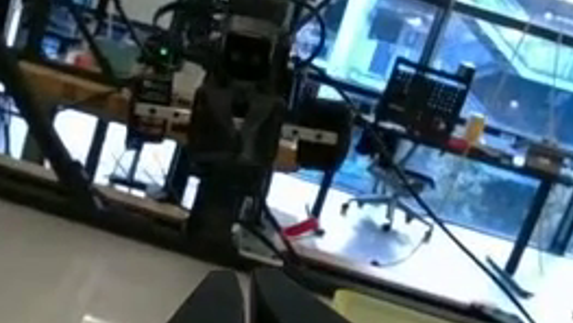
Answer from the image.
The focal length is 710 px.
(1) does point (436, 18) sit further than 3000 mm away from the lens
Solution: Yes.
(2) Guess how far point (216, 66) is from the lens. (in millimetres)
Solution: Somewhere near 599 mm.
(3) How far is point (216, 66) to point (412, 304)? (in millimetres)
Solution: Somewhere around 380 mm.
(4) Depth of point (515, 190) from the viewer? (in millimetres)
Solution: It's 4433 mm away.
(5) What's the z-distance of point (412, 304) from the camera? (in millimetres)
Solution: Looks like 815 mm.
(6) Does point (469, 149) appear deeper in the image than point (59, 151)?
Solution: Yes.
